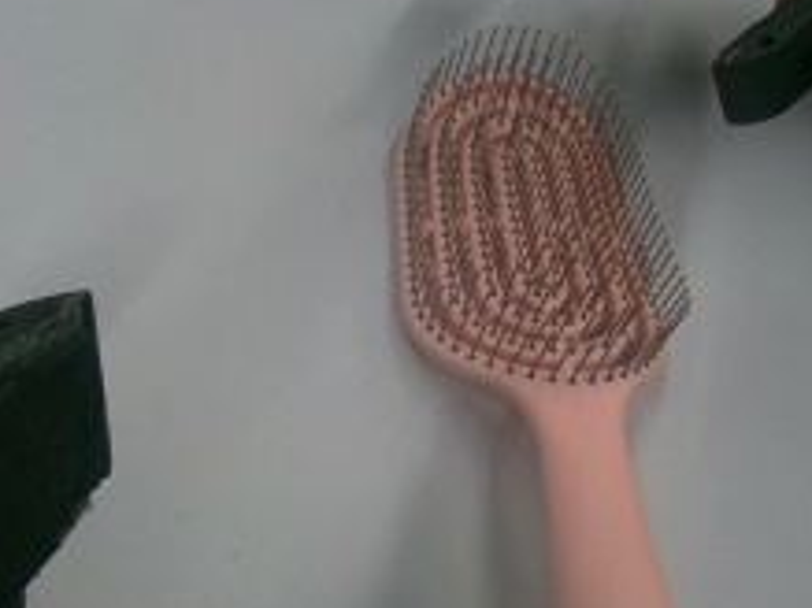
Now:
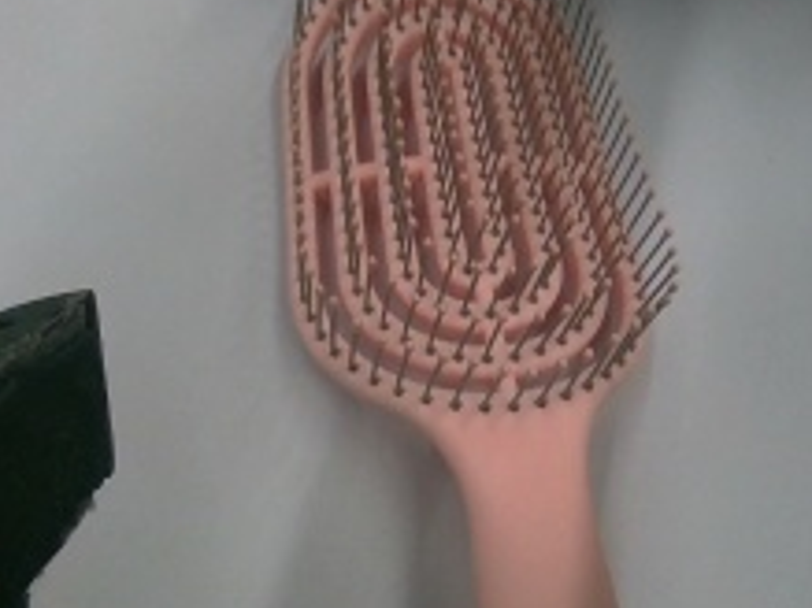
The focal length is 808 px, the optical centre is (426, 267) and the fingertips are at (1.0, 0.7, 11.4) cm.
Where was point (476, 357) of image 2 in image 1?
[544, 348]
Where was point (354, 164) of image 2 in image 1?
[452, 217]
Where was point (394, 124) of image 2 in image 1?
[483, 193]
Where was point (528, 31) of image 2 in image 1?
[581, 141]
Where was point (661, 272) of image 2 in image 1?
[678, 304]
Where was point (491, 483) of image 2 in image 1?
[557, 431]
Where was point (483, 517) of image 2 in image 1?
[551, 456]
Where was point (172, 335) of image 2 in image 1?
[310, 325]
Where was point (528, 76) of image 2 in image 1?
[580, 172]
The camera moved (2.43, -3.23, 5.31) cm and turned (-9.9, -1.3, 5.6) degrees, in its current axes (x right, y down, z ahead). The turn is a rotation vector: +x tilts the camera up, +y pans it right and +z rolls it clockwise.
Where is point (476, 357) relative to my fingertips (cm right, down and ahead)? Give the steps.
Match in image 1: (544, 348)
Lens distortion: small
Without the rotation = (544, 348) rotated by (9.9, 1.3, -5.6) degrees = (563, 195)
Parallax in y = 195 - 357 = -162 px
Pixels from centre = 195 - 267 = -72 px
Depth = (focal length * move down - pixels from centre * move ahead) / parallax = (808 * (-3.23) - (-72) * 5.31) / (-162) = (-2609.84 - (-382.32)) / (-162) = -2227.52 / (-162) = 13.8 cm
Right of the camera = (x - centre x) * depth / focal length = (476 - 426) * 13.8 / 808 = 0.9 cm
Down from the camera = (y - centre y) * depth / focal length = (357 - 267) * 13.8 / 808 = 1.5 cm
From the fingertips = (right, down, depth) - fingertips = (0.9, 1.5, 13.8) - (1.0, 0.7, 11.4) = (-0.1, 0.8, 2.4) cm
If I closed now, would that point be between the fingertips? no
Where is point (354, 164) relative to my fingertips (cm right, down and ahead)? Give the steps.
Match in image 1: (452, 217)
Lens distortion: small
Without the rotation = (452, 217) rotated by (9.9, 1.3, -5.6) degrees = (459, 71)
Parallax in x = 459 - 354 = 105 px
Pixels from centre = 459 - 426 = 33 px
Depth = (focal length * move right - pixels from centre * move ahead) / parallax = (808 * 2.43 - 33 * 5.31) / 105 = (1963.44 - 175.23) / 105 = 1788.21 / 105 = 17.0 cm
Right of the camera = (x - centre x) * depth / focal length = (354 - 426) * 17.0 / 808 = -1.5 cm
Down from the camera = (y - centre y) * depth / focal length = (164 - 267) * 17.0 / 808 = -2.2 cm
From the fingertips = (right, down, depth) - fingertips = (-1.5, -2.2, 17.0) - (1.0, 0.7, 11.4) = (-2.5, -2.9, 5.6) cm
If I closed now, would that point be between the fingertips? no
